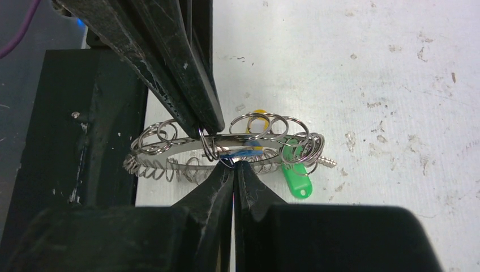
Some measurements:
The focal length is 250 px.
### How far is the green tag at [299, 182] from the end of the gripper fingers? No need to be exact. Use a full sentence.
The straight-line distance between the gripper tips and the green tag at [299, 182] is 116 mm.

